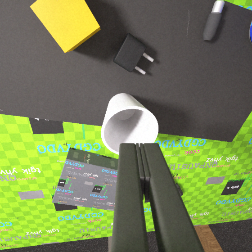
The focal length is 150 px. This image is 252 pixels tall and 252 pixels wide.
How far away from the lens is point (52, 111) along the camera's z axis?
0.763 feet

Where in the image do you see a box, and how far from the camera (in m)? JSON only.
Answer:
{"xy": [87, 180], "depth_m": 0.270}

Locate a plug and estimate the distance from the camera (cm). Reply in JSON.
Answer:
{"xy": [213, 21], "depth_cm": 18.8}

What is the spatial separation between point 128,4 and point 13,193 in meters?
0.383

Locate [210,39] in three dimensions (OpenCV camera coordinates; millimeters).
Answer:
(111, -114, 200)

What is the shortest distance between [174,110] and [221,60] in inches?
3.89

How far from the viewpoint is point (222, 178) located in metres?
0.371

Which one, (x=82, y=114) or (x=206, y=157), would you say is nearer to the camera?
(x=82, y=114)

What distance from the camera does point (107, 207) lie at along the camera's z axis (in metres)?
0.315

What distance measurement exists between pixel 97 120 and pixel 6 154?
0.168 metres

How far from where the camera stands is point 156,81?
23.1 centimetres

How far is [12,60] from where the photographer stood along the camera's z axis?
0.193m

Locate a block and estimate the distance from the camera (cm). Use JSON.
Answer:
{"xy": [66, 21], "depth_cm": 14.5}

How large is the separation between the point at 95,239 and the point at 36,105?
6.345ft

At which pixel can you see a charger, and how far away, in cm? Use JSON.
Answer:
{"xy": [131, 54], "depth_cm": 18.7}

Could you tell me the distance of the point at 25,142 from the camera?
0.253m

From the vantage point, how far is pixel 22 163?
272 mm

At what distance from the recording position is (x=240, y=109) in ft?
0.907

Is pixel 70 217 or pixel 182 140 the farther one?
pixel 70 217

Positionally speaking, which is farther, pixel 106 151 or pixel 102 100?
pixel 106 151

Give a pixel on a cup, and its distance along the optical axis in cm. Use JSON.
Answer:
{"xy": [127, 123], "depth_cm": 24.2}

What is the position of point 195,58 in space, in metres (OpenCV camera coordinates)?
(0.102, -0.099, 0.222)
